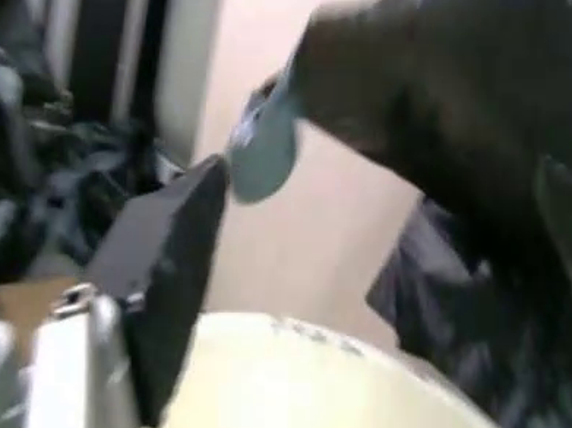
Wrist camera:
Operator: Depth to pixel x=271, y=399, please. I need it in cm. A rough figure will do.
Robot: 34 centimeters
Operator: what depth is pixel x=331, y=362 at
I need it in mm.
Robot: 344 millimeters
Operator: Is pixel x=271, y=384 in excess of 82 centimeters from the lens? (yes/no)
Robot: no
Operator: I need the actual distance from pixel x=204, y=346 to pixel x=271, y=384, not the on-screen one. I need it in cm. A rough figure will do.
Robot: 6 centimeters
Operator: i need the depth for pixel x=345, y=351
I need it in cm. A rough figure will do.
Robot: 34 centimeters
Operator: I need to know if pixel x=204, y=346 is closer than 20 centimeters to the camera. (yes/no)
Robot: no
